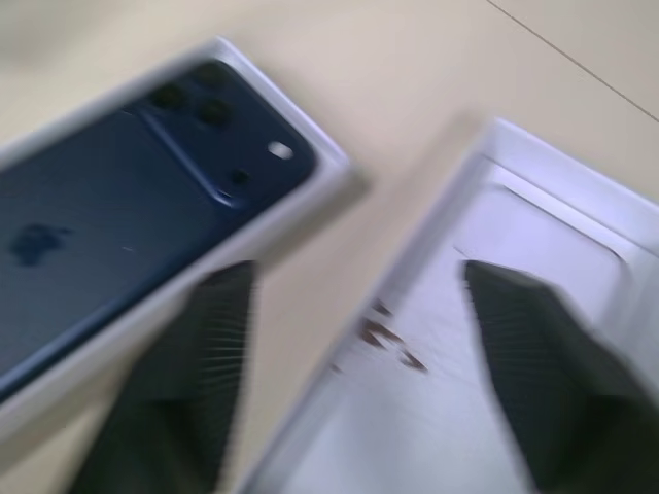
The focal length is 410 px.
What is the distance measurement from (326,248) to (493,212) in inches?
2.89

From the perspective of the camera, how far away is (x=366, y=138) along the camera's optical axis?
189 millimetres

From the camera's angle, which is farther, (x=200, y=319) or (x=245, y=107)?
(x=245, y=107)

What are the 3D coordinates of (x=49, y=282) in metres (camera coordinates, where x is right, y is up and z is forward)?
(-0.096, -0.013, 0.141)

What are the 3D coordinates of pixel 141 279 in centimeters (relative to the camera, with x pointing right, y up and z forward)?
(-6.5, -1.2, 14.4)

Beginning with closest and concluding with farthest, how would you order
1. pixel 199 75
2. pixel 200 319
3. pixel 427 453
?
pixel 200 319 < pixel 427 453 < pixel 199 75

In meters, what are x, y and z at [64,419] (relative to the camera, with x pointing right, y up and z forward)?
(-0.091, -0.061, 0.140)

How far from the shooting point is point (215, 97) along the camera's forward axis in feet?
0.582

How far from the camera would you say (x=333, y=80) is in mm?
201

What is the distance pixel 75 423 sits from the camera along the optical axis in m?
0.140

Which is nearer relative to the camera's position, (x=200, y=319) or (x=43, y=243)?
(x=200, y=319)

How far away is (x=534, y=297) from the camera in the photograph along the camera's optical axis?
0.248 feet

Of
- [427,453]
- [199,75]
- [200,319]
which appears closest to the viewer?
[200,319]

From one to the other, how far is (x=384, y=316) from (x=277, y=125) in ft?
0.300

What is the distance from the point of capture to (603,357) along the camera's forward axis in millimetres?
63

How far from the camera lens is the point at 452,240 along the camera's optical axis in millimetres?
168

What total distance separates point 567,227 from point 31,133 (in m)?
0.244

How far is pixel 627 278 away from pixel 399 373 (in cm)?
10.2

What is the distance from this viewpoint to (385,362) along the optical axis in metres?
0.149

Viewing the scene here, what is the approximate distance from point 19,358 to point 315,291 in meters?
0.102

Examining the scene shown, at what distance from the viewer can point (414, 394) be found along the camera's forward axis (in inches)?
5.71

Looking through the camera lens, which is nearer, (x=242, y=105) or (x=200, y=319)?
(x=200, y=319)

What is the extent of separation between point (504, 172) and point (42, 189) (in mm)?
191
